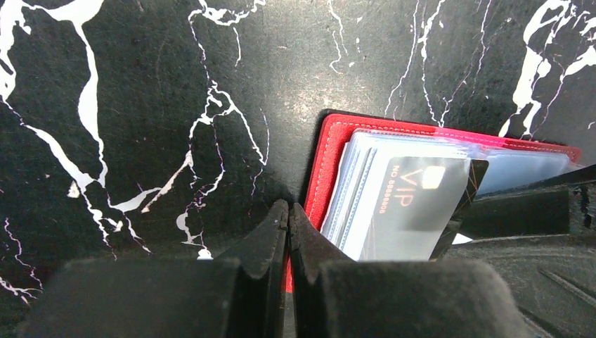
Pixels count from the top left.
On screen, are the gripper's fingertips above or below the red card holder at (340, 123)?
below
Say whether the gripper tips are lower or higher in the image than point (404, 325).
higher
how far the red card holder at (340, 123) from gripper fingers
1.9 inches
